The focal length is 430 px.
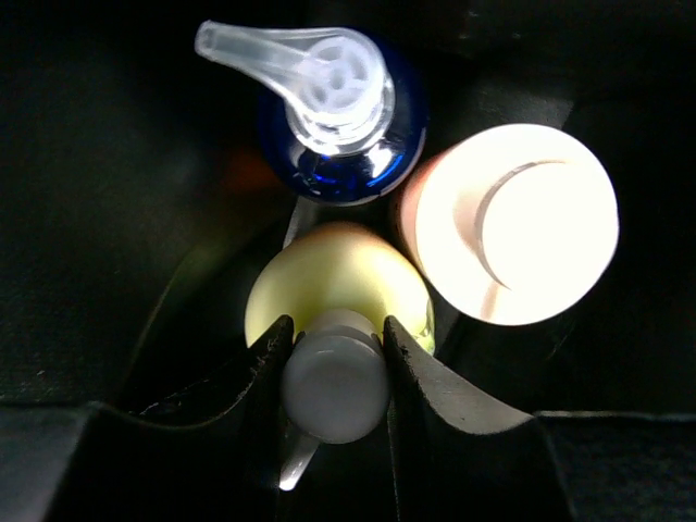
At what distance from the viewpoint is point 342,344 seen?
0.113 m

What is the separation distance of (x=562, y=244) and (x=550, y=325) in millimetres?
104

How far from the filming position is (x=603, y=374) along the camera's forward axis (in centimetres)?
17.5

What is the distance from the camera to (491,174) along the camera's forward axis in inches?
5.23

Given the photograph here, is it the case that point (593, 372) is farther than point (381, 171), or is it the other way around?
point (593, 372)

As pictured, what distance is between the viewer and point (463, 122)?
0.840 ft

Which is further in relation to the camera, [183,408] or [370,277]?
[370,277]

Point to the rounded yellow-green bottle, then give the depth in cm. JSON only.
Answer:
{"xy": [332, 281], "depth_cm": 15.4}

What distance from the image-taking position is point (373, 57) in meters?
0.090

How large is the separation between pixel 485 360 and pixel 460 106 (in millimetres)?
151

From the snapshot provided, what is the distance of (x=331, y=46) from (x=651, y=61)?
0.135m

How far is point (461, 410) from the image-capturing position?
74 mm

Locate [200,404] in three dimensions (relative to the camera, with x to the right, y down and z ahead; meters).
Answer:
(-0.027, 0.026, 0.078)

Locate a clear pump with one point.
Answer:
[345,148]

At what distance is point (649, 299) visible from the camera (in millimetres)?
162

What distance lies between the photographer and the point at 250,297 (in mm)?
165

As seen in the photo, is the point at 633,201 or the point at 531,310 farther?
the point at 633,201

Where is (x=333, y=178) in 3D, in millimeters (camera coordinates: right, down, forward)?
(-5, -26, 132)

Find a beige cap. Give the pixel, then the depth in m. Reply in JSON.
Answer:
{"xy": [511, 223], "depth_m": 0.122}

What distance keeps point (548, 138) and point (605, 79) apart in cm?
8.0
